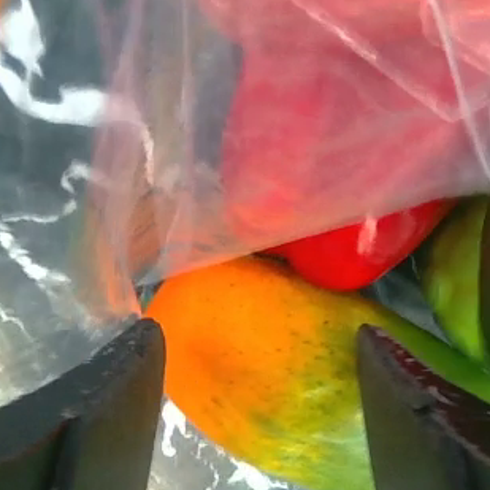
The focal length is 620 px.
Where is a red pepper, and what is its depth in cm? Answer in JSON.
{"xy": [348, 257], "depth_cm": 16.0}
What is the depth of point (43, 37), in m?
0.18
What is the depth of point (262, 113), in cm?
19.0
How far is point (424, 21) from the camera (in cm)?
17.9
